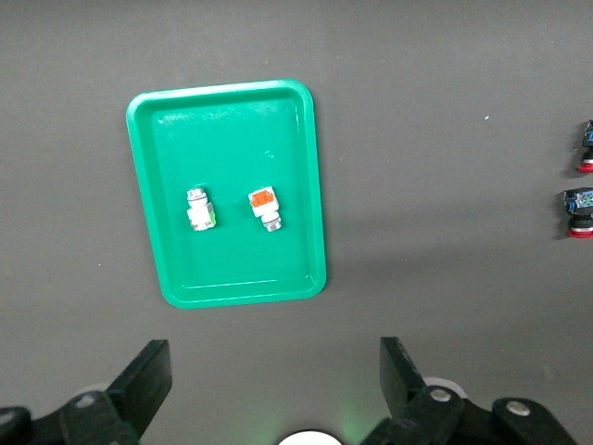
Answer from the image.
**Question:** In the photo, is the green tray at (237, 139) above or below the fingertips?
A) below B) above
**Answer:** B) above

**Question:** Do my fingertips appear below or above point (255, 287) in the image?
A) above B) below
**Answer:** B) below

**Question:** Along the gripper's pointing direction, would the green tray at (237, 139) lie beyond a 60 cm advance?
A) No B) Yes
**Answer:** A) No

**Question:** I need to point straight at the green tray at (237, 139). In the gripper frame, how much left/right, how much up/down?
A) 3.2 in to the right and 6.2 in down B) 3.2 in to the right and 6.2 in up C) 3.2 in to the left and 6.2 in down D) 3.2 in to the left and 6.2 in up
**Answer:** D) 3.2 in to the left and 6.2 in up

